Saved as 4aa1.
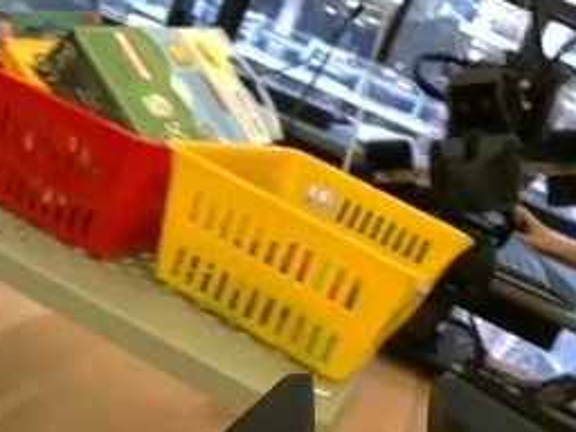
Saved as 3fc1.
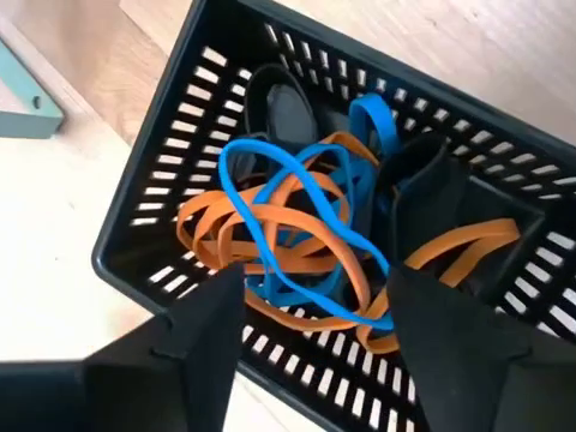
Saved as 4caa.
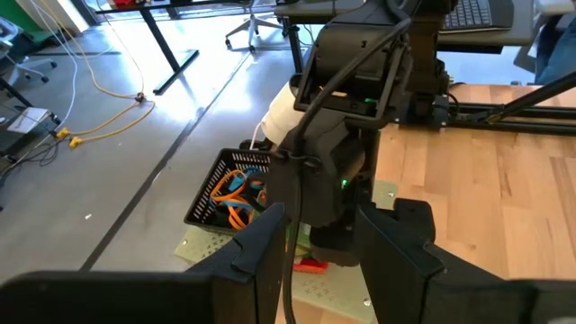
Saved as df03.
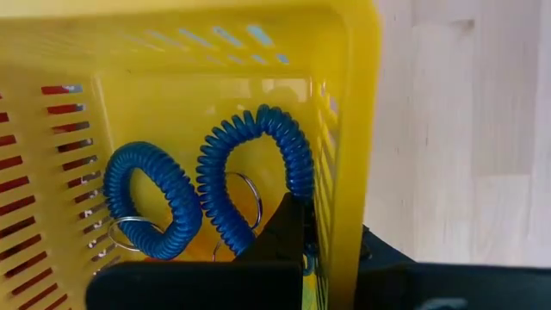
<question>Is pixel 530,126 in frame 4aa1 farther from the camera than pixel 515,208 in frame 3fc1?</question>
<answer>yes</answer>
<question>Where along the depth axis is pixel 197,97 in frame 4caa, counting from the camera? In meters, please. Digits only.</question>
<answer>2.679</answer>
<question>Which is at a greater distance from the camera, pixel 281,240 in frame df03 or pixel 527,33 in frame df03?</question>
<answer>pixel 527,33 in frame df03</answer>
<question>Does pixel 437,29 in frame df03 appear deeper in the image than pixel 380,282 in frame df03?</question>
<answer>yes</answer>
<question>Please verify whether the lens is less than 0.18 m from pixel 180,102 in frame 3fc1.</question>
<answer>yes</answer>
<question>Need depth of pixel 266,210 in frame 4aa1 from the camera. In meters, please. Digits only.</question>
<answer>0.271</answer>
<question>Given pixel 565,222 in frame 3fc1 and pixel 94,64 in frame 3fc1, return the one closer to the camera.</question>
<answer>pixel 565,222 in frame 3fc1</answer>
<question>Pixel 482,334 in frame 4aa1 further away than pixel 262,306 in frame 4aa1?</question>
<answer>yes</answer>
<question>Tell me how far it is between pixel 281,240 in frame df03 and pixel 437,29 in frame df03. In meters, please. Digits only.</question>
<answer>0.249</answer>
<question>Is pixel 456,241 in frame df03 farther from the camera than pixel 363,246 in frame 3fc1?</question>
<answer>yes</answer>
